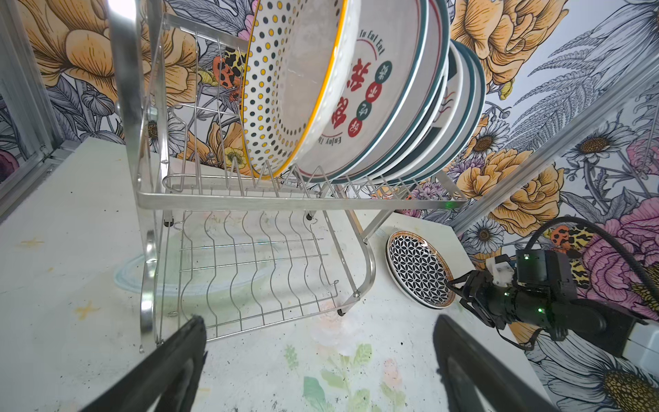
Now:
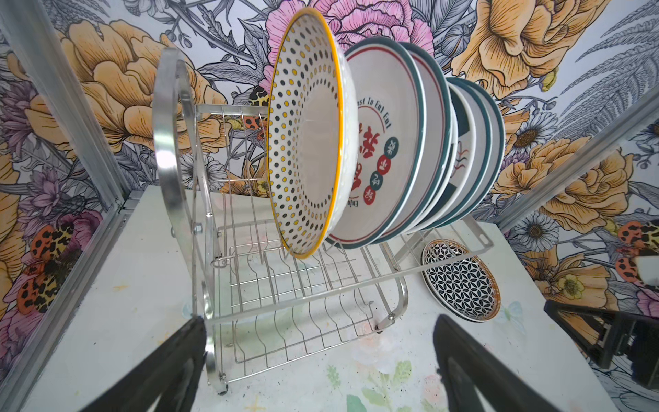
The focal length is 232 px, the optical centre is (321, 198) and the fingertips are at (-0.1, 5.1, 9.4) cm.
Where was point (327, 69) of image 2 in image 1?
out of view
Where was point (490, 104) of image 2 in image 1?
[475, 63]
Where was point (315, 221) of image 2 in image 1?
[289, 148]
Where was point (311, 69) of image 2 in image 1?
out of view
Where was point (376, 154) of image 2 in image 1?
[365, 83]
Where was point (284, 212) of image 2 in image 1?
[255, 140]
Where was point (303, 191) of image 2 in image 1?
[280, 120]
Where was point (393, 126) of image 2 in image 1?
[388, 50]
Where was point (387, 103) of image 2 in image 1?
[382, 29]
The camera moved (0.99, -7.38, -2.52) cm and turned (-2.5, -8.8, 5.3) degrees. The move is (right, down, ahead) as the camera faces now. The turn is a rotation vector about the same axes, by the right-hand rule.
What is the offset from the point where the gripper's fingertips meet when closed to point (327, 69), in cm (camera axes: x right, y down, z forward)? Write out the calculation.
Match in image 1: out of view, so can't triangulate
Estimated depth ≈ 20.5 cm
Right of the camera ≈ 0.5 cm
Down from the camera ≈ -10.7 cm
From the fingertips = (right, down, depth) - fingertips = (0.5, -10.7, 20.5) - (-0.1, 5.1, 9.4) = (0.6, -15.8, 11.1) cm
Between the fingers? no
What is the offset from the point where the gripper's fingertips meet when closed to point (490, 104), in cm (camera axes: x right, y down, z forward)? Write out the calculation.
Match in image 1: (475, 63)
Lens distortion: small
Corrected for the turn = (475, 63) rotated by (2.5, 8.8, -5.3) degrees = (522, 13)
Parallax in y = 13 - 104 = -91 px
Pixels from centre = 13 - 198 = -185 px
Depth = (focal length · move down - pixels from centre · move ahead) / parallax = (232 · (-7.38) - (-185) · (-2.52)) / (-91) = (-1712.16 - 466.2) / (-91) = -2178.36 / (-91) = 23.9 cm
Right of the camera ≈ 17.4 cm
Down from the camera ≈ -9.1 cm
From the fingertips = (right, down, depth) - fingertips = (17.4, -9.1, 23.9) - (-0.1, 5.1, 9.4) = (17.5, -14.2, 14.5) cm
Between the fingers? no
